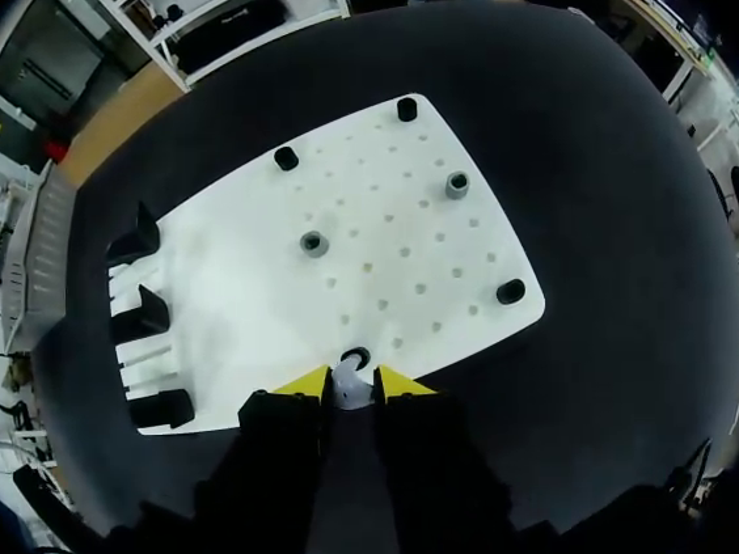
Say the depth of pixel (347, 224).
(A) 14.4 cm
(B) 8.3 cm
(A)
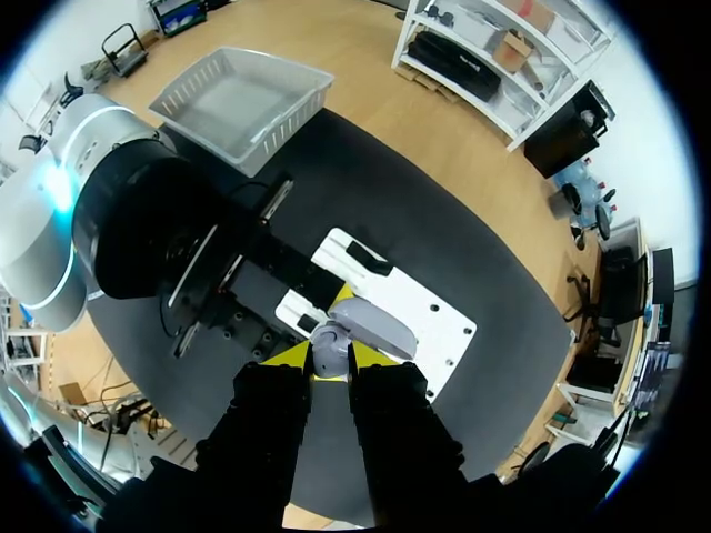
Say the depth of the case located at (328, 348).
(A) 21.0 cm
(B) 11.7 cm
(B)
